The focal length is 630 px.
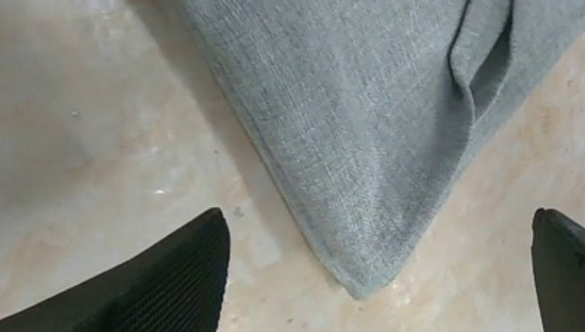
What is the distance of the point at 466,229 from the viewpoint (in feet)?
0.973

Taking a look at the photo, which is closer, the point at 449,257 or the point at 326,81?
the point at 326,81

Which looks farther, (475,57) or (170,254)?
(475,57)

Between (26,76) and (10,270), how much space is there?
4.9cm

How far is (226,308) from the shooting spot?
214 mm

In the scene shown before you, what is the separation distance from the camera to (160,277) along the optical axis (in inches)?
4.22

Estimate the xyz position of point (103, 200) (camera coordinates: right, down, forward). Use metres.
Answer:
(-0.050, 0.009, 0.176)

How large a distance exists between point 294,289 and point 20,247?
0.321 ft

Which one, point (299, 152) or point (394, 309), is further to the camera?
point (394, 309)

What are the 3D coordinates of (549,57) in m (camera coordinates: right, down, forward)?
(0.126, -0.053, 0.291)

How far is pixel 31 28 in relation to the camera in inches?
6.00

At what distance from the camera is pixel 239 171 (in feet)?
0.662

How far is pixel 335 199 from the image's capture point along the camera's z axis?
222mm

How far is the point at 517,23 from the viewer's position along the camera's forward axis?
0.263 metres

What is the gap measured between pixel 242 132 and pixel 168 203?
3.1 centimetres

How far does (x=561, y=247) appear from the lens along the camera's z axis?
0.120 meters

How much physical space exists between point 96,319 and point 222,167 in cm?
11.0

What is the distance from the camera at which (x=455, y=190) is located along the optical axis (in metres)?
0.281

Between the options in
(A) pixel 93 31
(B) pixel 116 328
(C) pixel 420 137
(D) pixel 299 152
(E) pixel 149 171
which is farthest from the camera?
(C) pixel 420 137

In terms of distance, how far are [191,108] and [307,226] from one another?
6.4 centimetres

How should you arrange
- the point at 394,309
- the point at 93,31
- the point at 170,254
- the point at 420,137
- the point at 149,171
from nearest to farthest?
1. the point at 170,254
2. the point at 93,31
3. the point at 149,171
4. the point at 420,137
5. the point at 394,309

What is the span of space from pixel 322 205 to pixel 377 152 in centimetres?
3.4

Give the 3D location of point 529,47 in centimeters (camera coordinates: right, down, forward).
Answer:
(10.9, -5.5, 27.6)
